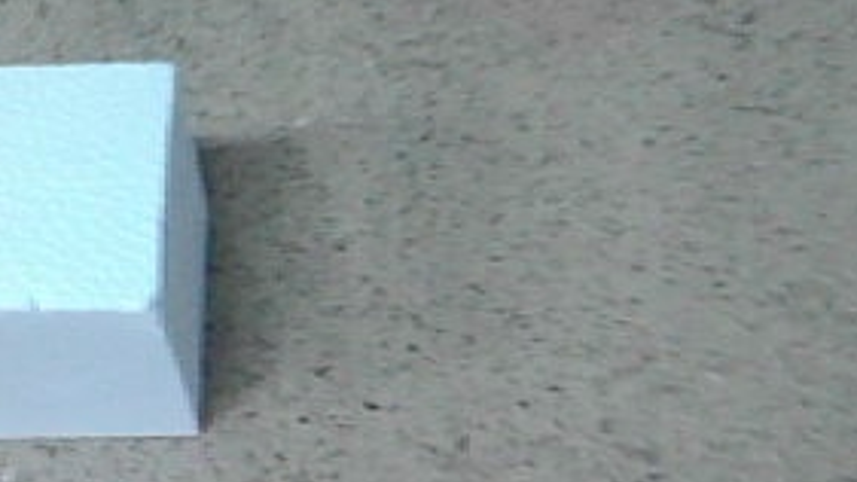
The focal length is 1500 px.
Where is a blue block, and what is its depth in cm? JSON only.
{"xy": [35, 266], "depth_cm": 29.2}
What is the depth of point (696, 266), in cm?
34.9
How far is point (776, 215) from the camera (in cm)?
35.4
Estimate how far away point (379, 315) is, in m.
0.349
